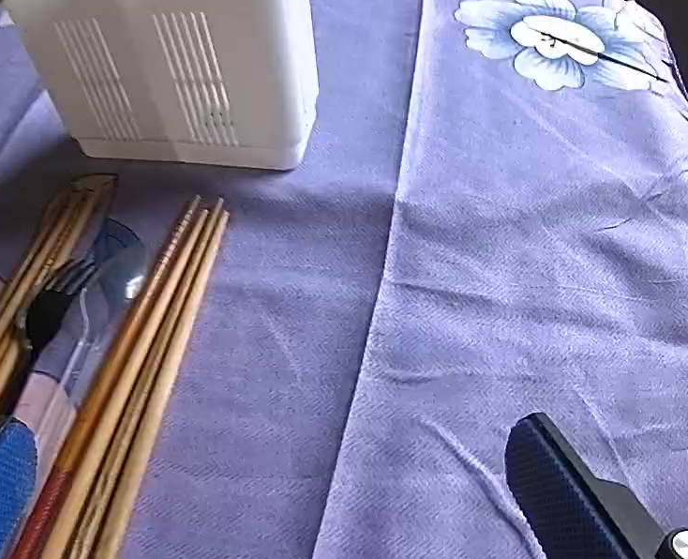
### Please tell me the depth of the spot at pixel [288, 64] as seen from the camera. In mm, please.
236 mm

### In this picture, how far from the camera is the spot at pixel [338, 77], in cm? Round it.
34 cm

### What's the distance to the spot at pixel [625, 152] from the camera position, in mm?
290 mm

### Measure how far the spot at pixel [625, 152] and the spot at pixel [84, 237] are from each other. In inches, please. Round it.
12 in

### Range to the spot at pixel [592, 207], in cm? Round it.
27 cm

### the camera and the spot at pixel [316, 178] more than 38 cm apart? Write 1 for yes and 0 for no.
0

